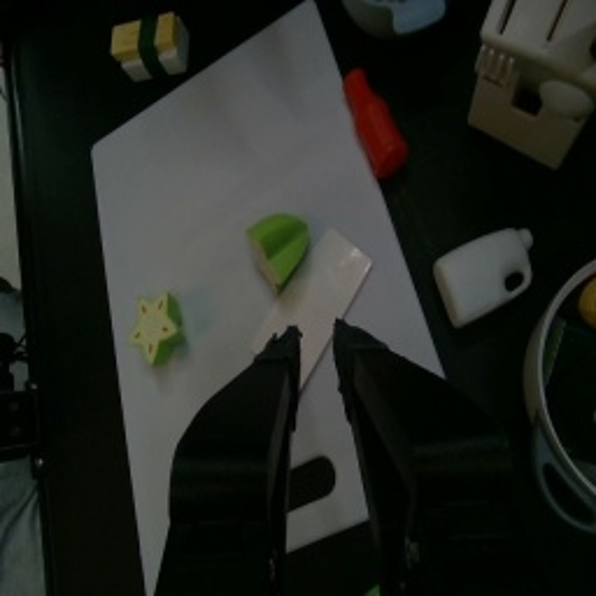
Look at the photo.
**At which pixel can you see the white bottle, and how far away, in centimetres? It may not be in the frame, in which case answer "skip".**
(485, 273), 23 cm

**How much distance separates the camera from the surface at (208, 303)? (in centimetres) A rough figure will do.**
31

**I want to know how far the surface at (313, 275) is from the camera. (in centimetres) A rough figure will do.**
28

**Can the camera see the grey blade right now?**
yes

